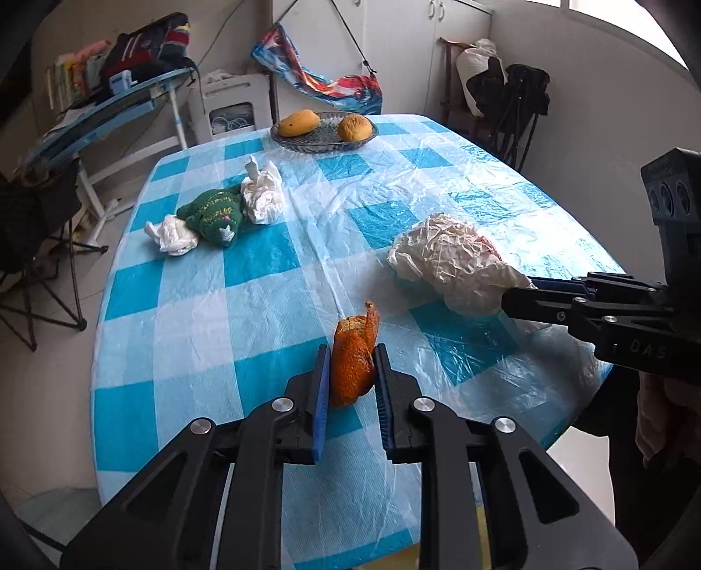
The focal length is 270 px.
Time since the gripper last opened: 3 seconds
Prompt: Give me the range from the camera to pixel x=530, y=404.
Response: About 11.6 cm

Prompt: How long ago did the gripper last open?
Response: 3 seconds ago

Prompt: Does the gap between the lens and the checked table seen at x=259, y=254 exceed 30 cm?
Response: No

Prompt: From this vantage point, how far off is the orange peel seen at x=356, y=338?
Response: About 11.6 cm

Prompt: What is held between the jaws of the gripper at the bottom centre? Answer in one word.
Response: Peel

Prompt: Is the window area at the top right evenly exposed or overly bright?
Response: It is overly bright, appearing washed out to white.

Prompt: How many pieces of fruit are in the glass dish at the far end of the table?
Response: There are two pieces of fruit in the dish.

